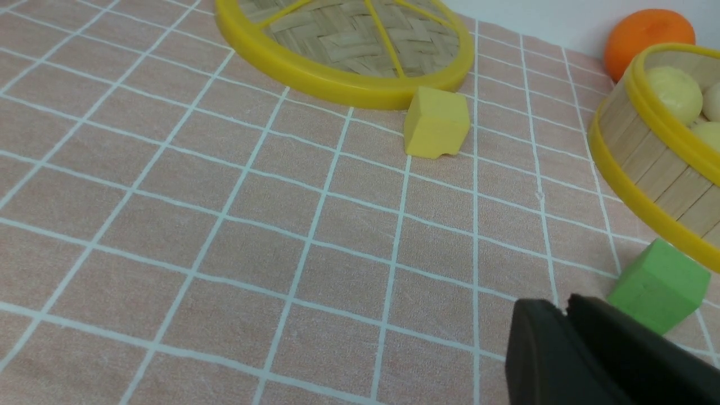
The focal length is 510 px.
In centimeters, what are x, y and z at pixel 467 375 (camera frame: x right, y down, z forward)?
(5.0, 8.1, 24.6)

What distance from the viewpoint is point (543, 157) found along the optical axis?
397 mm

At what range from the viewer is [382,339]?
0.812 feet

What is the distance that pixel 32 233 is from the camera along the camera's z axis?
234mm

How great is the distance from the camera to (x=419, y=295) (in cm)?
27.2

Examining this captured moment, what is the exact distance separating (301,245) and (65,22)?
241mm

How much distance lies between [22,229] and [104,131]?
3.09 inches

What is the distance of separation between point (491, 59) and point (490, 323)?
307 mm

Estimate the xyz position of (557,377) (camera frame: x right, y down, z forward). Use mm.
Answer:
(33, 29, 88)

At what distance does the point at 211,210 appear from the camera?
27.3 centimetres

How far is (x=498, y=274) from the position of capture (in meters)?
0.299

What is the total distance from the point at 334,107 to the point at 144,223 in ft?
0.547

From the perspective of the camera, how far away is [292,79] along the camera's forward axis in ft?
1.205

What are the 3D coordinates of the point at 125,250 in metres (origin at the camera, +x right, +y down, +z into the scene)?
(-0.113, 0.020, 0.242)

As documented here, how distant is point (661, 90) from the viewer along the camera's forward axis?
15.51 inches

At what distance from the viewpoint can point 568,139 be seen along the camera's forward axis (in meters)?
0.426

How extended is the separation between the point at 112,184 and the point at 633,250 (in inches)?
12.87

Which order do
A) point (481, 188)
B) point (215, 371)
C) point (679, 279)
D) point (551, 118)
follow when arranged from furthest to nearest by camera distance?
1. point (551, 118)
2. point (481, 188)
3. point (679, 279)
4. point (215, 371)

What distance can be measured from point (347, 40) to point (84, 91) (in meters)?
0.189

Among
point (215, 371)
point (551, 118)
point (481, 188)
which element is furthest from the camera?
point (551, 118)

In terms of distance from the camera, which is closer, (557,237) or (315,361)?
(315,361)

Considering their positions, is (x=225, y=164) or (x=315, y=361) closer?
(x=315, y=361)

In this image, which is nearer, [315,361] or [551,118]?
[315,361]
